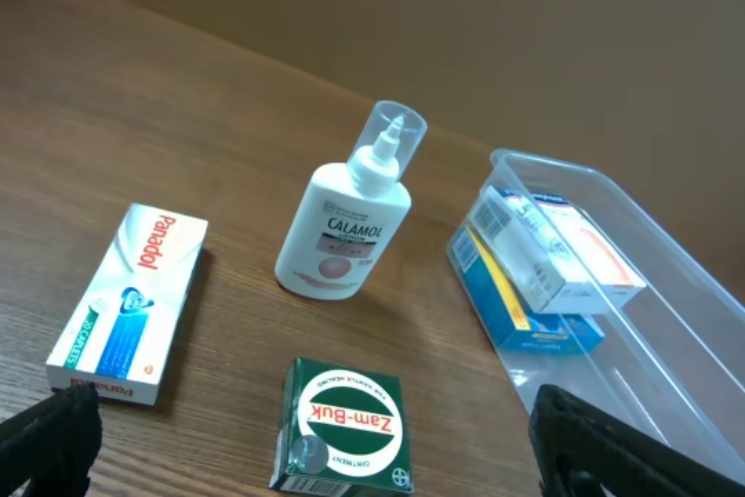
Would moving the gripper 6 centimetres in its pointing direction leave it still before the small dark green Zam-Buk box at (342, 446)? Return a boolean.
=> True
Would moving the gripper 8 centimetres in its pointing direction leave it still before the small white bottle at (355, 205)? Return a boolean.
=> True
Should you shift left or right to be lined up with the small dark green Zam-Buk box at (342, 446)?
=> right
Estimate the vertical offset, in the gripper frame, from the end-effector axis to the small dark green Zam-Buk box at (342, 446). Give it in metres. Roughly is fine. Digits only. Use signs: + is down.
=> 0.11
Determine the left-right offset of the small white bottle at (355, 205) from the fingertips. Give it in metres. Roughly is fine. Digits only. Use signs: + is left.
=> -0.02
